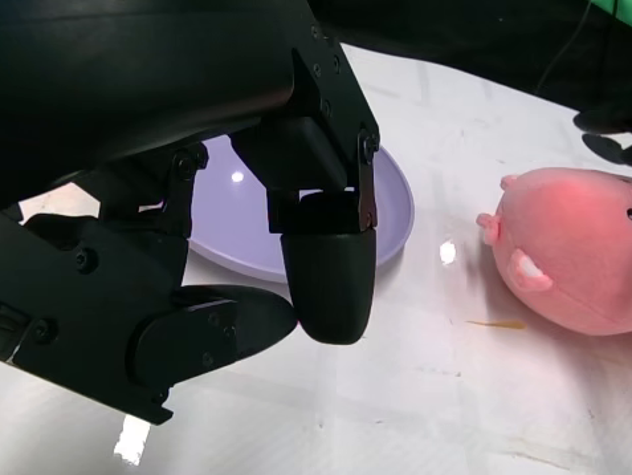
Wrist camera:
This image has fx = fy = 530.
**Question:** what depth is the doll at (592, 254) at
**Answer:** Around 0.308 meters.

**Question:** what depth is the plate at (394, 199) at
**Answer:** Around 0.393 meters.

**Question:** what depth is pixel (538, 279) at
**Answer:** Around 0.318 meters.

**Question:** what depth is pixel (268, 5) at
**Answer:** Around 0.073 meters.

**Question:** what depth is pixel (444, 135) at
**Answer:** Around 0.503 meters.

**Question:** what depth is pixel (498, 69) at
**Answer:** Around 0.778 meters.

